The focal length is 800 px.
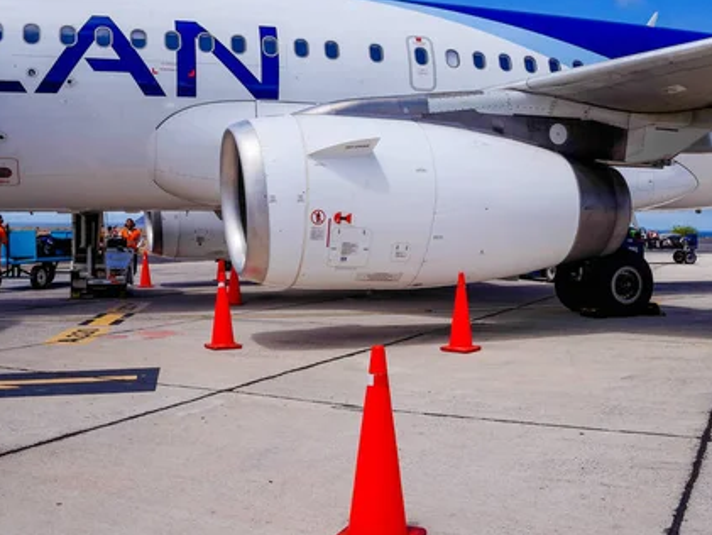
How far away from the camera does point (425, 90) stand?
10.1m

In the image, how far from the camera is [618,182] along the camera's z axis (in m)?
8.55

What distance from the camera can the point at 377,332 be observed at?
27.4 feet

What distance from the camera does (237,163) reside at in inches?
311

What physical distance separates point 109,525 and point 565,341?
547 cm

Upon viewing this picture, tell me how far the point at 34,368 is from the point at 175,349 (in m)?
1.28

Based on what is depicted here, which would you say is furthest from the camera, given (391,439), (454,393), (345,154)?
(345,154)

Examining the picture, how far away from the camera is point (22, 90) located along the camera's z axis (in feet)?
28.9

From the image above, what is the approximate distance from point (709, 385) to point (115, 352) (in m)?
4.79

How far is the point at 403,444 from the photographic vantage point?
4.16 meters

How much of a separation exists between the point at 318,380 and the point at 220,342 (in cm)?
173

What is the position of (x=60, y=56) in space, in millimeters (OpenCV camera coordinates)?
(-3280, -2334, 8879)

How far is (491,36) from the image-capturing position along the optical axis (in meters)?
10.5

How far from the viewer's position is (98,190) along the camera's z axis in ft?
31.6

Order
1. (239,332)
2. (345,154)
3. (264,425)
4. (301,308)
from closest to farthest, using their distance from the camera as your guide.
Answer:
(264,425) < (345,154) < (239,332) < (301,308)

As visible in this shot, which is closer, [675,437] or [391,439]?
[391,439]

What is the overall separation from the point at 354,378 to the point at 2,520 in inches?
119

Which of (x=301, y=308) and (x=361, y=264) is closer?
(x=361, y=264)

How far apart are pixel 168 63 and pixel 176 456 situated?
20.6ft

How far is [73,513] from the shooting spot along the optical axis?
321cm

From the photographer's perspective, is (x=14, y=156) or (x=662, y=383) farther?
(x=14, y=156)

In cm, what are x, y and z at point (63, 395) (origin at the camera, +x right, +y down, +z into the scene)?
(-193, 84, 532)

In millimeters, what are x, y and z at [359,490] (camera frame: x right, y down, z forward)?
(12, 795, 2891)
